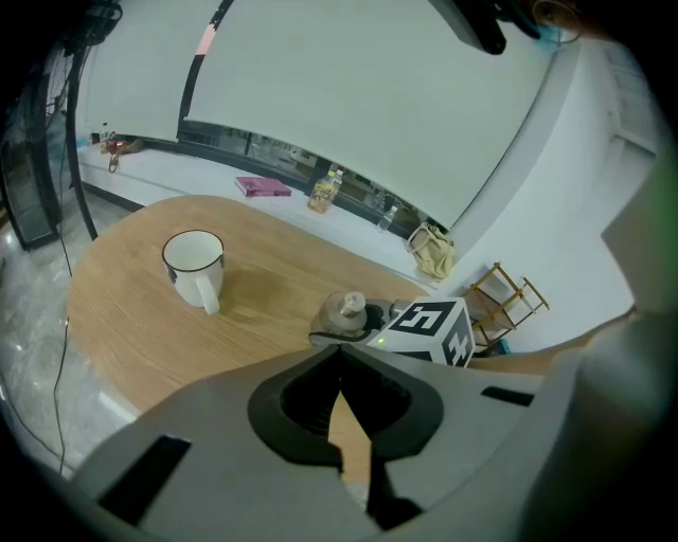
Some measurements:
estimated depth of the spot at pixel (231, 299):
0.233 meters.
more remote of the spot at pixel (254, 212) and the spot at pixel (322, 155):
The spot at pixel (322, 155).
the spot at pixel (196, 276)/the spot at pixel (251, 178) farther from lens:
The spot at pixel (251, 178).
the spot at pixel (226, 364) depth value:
0.167 meters.
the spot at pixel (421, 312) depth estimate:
0.146 meters.
